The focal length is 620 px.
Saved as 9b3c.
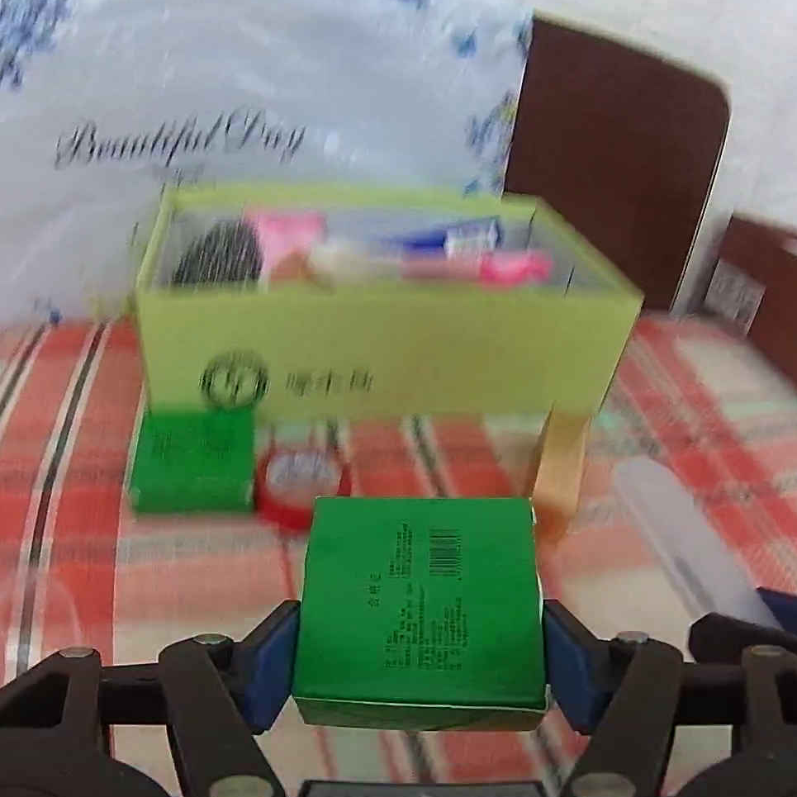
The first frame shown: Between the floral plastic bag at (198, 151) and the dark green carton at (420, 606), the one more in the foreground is the dark green carton.
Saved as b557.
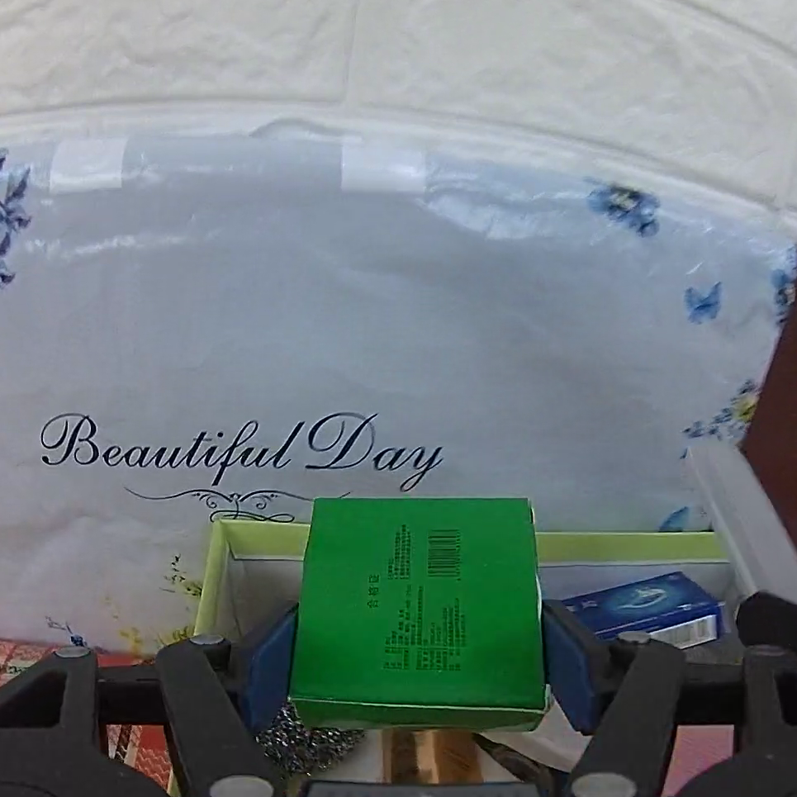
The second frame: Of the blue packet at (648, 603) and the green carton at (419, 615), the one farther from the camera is the blue packet.
